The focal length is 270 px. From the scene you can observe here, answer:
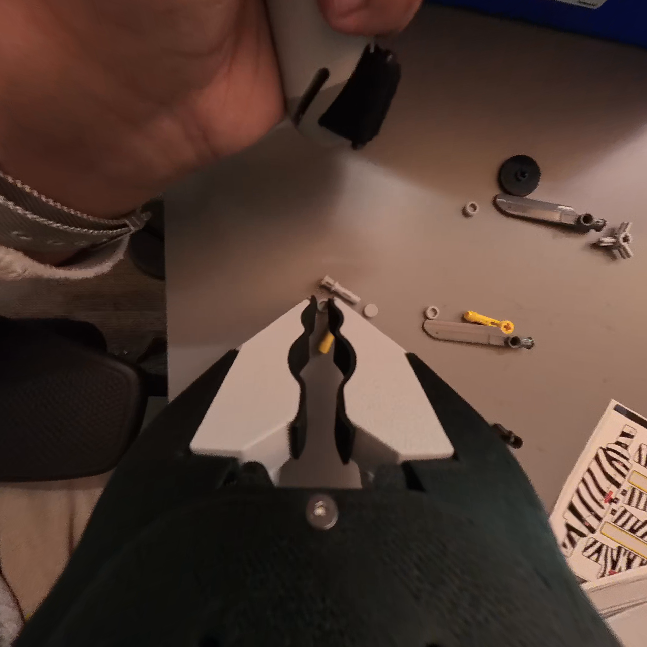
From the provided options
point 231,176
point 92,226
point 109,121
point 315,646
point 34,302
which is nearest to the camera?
point 315,646

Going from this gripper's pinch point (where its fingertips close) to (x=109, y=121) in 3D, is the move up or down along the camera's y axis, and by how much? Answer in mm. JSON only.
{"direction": "up", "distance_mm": 36}

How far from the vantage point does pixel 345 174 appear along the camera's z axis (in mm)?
156

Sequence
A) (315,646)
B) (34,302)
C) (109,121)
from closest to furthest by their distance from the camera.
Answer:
1. (315,646)
2. (109,121)
3. (34,302)

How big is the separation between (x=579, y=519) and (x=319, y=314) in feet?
0.66

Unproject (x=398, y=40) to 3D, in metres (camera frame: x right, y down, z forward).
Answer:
(0.043, -0.163, 0.156)

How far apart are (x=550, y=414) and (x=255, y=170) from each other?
0.744ft

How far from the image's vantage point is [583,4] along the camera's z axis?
0.464 feet

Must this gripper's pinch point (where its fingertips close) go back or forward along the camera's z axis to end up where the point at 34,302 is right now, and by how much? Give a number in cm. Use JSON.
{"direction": "forward", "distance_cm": 66.2}

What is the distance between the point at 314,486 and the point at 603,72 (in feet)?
0.98

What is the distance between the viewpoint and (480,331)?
15.8cm

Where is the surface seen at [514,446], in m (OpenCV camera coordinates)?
(0.110, 0.070, 0.156)

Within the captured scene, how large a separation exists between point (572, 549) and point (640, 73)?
29.0 centimetres

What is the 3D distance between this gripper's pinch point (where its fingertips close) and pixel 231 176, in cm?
8.6

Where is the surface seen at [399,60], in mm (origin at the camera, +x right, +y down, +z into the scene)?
(44, -151, 156)

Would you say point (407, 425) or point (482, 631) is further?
point (407, 425)

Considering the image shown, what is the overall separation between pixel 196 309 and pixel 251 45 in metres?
0.12

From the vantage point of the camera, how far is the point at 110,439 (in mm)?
155

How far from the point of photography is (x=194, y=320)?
154 millimetres

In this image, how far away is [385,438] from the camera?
0.07 metres

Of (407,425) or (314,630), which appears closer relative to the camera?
(314,630)

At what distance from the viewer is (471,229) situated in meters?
0.16

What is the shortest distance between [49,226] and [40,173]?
1.5 cm

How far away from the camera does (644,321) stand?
167mm

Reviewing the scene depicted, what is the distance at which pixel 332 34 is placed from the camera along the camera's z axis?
0.241 ft

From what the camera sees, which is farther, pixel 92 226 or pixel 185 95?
pixel 92 226

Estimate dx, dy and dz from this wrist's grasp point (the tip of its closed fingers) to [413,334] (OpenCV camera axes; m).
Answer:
(0.053, 0.021, 0.008)
